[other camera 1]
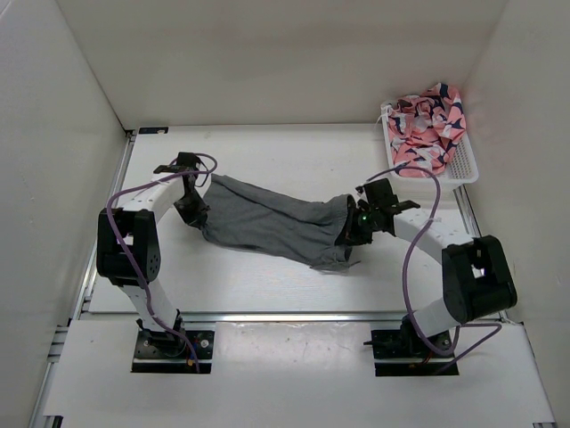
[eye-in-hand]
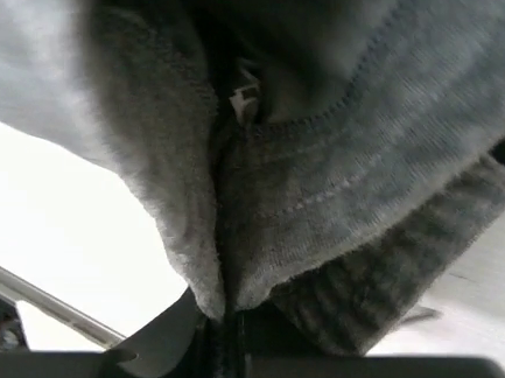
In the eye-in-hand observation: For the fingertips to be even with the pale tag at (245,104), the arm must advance six centimetres.
